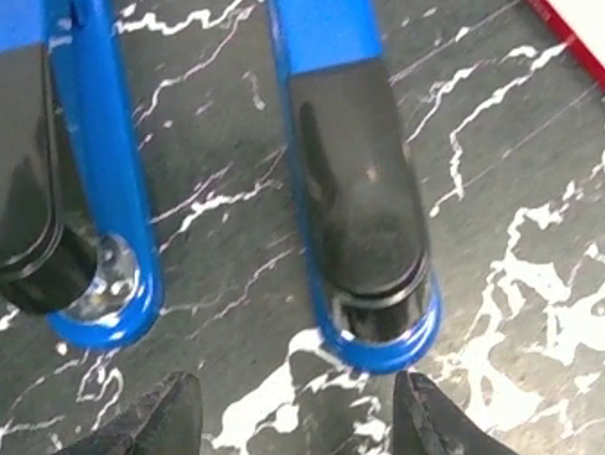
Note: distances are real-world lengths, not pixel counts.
Prompt: distance the spot at pixel (437, 171) and the spot at pixel (149, 299)
Tell me briefly.
Response: approx 0.096 m

Prompt: Estimate how far the spot at pixel (171, 107) lies from the spot at pixel (157, 454) in the physical scene. Answer in a sentence.
Response: That's roughly 0.166 m.

Prompt: is the camera less than 0.59 m away from the spot at pixel (171, 107)
Write 1 for yes and 0 for no.
Response: 1

Prompt: What's the camera's distance to the spot at pixel (52, 295)? Answer in a sentence.
Response: Its depth is about 0.192 m.

Prompt: Who's farther from the camera here, the spot at pixel (38, 105) or the spot at pixel (157, 454)? Answer in a sentence.
Response: It's the spot at pixel (38, 105).

Prompt: Is the gap between the camera and the spot at pixel (149, 299) smaller than 0.58 m? Write 1 for yes and 0 for no.
Response: 1

Prompt: Measure the straight-line distance from the spot at pixel (38, 105) to the spot at pixel (368, 427). Tell me briefly.
Response: Approximately 0.125 m.

Prompt: Looking at this photo, what's the depth of the spot at pixel (437, 171)? Tell me briefly.
Response: About 0.242 m.

